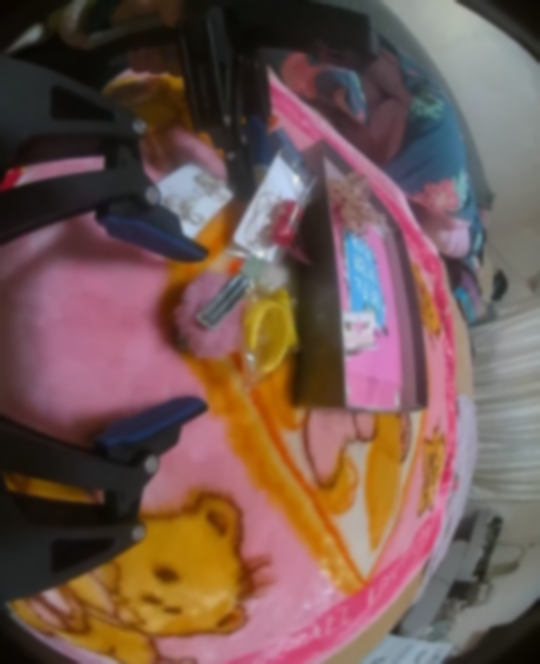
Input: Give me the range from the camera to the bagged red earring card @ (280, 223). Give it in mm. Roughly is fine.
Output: 162
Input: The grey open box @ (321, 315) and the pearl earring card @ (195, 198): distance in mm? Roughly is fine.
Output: 113
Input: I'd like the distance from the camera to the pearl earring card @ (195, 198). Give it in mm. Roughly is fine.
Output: 131
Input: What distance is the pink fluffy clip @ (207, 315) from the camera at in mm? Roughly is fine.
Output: 105
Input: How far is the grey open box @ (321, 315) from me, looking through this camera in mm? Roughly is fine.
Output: 176
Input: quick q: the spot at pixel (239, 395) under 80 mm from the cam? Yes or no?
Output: no
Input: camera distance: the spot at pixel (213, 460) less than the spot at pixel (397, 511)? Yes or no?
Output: yes
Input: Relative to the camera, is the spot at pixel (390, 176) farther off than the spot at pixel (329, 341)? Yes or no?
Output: yes
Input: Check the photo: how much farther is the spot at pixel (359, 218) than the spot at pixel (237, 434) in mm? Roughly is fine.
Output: 149
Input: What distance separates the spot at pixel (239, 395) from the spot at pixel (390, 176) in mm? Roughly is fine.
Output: 619
